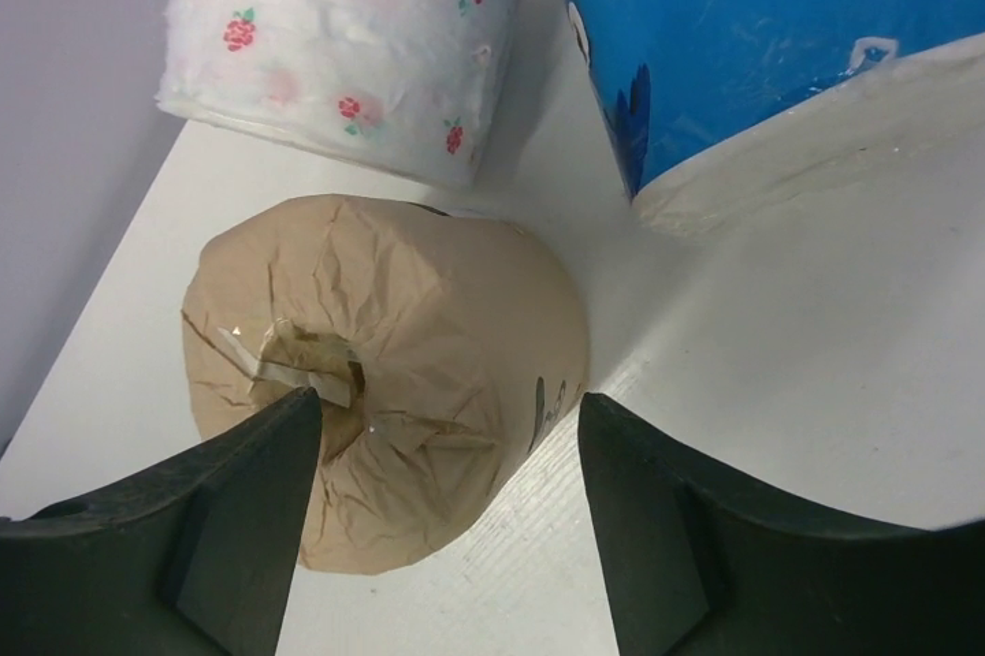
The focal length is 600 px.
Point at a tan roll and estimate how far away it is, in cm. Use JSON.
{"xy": [376, 383], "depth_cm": 14.7}
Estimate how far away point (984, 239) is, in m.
0.190
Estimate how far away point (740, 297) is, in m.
0.219
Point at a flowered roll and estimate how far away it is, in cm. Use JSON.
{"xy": [335, 69], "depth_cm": 16.4}
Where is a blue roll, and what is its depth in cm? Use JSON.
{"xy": [773, 82], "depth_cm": 11.6}
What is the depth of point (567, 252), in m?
0.242
